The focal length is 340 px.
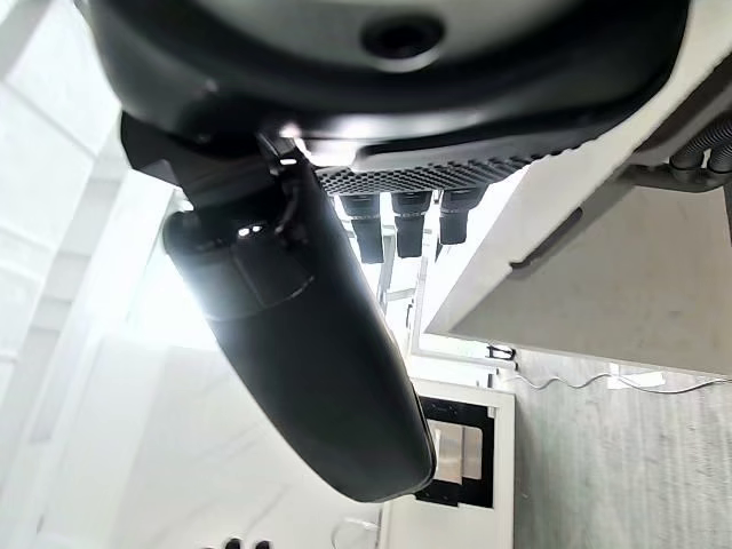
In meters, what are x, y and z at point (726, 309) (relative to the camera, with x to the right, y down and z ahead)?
(0.836, 0.055, 0.782)

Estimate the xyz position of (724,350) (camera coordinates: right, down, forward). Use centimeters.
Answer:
(80.6, 14.6, 75.8)

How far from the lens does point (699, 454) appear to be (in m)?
0.84

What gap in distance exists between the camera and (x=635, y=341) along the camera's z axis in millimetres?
779

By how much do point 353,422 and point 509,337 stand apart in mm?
801

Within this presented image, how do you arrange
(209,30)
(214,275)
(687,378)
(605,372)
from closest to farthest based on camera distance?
1. (209,30)
2. (214,275)
3. (687,378)
4. (605,372)

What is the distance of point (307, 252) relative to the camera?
62 millimetres

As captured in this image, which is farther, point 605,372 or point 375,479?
point 605,372

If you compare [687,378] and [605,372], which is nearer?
[687,378]

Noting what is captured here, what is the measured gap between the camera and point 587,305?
80.6cm

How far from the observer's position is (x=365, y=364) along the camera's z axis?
2.82 inches

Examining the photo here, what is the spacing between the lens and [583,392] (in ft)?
4.57

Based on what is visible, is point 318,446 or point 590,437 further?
point 590,437

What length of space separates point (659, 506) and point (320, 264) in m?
1.36

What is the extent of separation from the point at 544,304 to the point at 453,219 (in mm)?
762

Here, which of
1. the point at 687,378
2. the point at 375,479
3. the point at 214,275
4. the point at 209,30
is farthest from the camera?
the point at 687,378

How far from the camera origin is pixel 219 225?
0.06 m

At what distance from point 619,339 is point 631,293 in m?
0.12

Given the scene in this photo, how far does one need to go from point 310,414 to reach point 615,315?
936mm

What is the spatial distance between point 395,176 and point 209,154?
0.04m

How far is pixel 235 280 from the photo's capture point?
6.1cm

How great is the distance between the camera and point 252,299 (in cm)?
6.3

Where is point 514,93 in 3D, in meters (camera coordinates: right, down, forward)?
(0.020, -0.026, 0.046)
